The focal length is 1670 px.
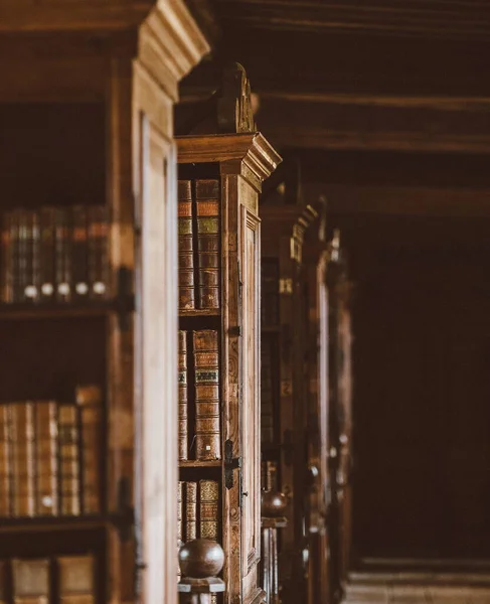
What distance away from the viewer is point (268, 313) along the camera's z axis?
901 centimetres

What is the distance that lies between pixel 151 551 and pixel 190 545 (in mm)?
846

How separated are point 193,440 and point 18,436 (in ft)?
7.85

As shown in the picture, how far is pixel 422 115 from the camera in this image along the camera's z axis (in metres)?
11.4

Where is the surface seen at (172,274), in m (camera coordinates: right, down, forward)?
(-0.21, -0.08, 4.75)

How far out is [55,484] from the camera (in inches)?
165

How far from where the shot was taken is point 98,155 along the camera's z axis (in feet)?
15.0

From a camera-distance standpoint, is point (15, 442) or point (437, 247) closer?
point (15, 442)

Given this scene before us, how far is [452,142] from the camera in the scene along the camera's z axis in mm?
11588

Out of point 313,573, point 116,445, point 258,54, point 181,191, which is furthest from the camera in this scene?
point 313,573

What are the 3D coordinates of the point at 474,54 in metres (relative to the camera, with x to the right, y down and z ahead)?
(1.27, -1.37, 9.29)

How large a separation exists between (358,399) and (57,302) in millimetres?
14738

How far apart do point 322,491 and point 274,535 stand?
352 cm

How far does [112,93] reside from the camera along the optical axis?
13.8 feet

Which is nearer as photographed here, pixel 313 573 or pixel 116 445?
pixel 116 445

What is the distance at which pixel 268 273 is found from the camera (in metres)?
8.97

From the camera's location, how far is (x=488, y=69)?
30.8ft

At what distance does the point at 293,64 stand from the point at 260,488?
3.04 metres

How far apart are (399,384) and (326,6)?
10.9m

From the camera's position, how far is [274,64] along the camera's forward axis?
30.5 feet

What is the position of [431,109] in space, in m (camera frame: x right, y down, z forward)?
(1.27, -1.31, 11.42)

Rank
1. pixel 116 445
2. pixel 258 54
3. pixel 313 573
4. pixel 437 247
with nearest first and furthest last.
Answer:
pixel 116 445 → pixel 258 54 → pixel 313 573 → pixel 437 247

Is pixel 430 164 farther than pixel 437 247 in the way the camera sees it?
No
